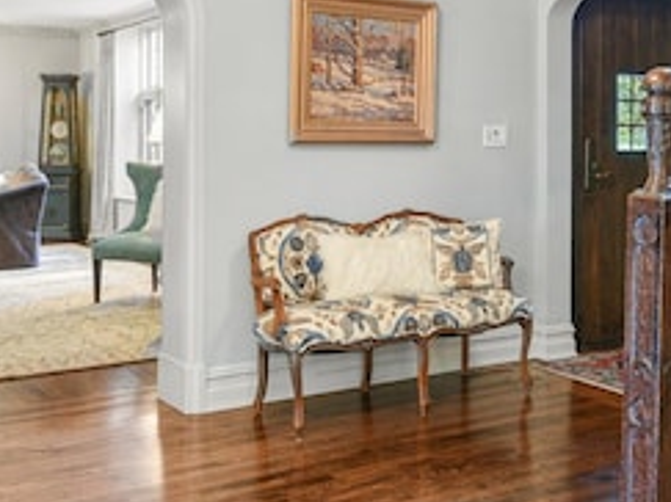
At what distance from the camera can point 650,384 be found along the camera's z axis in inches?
86.8

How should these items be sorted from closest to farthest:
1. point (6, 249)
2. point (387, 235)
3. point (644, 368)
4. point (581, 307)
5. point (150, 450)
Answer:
1. point (644, 368)
2. point (150, 450)
3. point (387, 235)
4. point (581, 307)
5. point (6, 249)

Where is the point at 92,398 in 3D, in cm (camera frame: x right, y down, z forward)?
(-116, 69, 467)

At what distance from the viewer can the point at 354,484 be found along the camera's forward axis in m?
3.53

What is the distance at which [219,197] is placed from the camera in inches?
174

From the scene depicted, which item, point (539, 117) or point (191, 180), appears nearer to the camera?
point (191, 180)

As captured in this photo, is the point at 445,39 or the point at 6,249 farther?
the point at 6,249

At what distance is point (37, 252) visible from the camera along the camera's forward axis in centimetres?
894

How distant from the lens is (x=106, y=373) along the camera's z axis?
5.15 metres

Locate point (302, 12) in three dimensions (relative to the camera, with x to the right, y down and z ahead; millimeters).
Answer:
(-161, -1178, 4514)

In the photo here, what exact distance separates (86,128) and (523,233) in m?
7.52

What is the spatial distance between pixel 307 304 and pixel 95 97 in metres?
7.62

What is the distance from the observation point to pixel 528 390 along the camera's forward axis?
15.5 feet

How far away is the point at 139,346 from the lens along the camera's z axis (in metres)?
5.74

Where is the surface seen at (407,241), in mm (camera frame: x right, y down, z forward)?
(362, -59, 4693)

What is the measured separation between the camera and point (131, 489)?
3493 mm

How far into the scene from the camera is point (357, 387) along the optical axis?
482cm

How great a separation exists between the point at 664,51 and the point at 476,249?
224 centimetres

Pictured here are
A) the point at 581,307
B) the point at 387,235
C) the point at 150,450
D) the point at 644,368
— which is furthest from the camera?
the point at 581,307

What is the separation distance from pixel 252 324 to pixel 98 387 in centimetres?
92

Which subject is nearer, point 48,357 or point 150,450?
point 150,450

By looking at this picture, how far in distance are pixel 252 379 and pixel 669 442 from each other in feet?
8.60

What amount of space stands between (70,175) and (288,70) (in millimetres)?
7605
